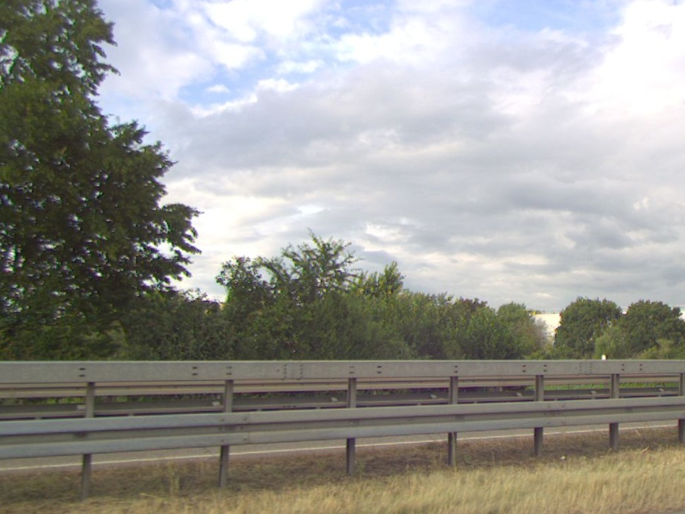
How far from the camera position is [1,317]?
59.7 ft

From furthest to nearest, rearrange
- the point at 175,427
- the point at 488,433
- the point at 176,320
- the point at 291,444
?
the point at 176,320, the point at 488,433, the point at 291,444, the point at 175,427

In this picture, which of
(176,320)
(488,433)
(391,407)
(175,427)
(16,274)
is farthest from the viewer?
(176,320)

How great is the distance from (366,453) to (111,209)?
11256mm

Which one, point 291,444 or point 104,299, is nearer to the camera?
point 291,444

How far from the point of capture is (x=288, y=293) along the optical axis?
2211 centimetres

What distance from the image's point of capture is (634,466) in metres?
6.82

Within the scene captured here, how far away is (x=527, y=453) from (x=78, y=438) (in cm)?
513

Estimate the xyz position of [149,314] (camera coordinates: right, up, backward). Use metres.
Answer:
(-4.79, -1.45, -19.65)

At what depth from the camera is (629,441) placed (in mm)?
9699

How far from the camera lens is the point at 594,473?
264 inches

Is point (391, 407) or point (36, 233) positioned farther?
point (36, 233)

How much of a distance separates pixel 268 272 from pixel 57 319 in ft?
18.7

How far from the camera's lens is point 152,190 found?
19590 millimetres

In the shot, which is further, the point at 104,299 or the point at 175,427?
the point at 104,299

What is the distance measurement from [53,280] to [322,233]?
7.01m

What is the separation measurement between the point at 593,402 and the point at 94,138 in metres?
12.9

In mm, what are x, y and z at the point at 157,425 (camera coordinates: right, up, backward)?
(-1714, -1531, -7200)

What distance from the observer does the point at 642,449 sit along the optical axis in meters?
8.30

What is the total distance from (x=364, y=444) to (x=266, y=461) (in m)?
1.41

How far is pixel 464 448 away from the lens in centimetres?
913

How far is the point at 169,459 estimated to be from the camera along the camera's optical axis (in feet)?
27.4

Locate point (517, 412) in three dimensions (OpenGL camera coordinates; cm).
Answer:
(213, -182, -876)
